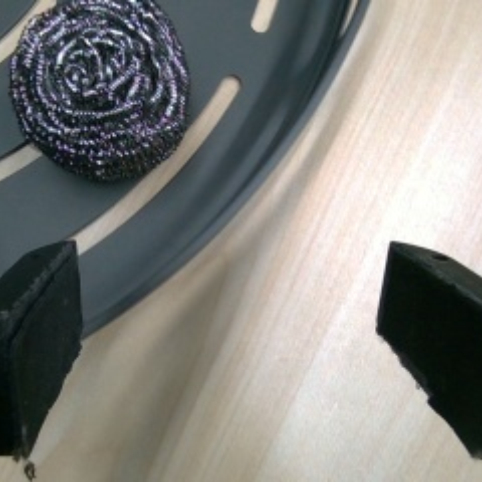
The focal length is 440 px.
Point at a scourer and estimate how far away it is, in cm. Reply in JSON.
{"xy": [99, 85], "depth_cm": 12.9}
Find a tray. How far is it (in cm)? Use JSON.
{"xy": [189, 215], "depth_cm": 16.5}
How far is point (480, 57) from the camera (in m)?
0.174
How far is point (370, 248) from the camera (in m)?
0.167
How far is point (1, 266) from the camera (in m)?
0.163
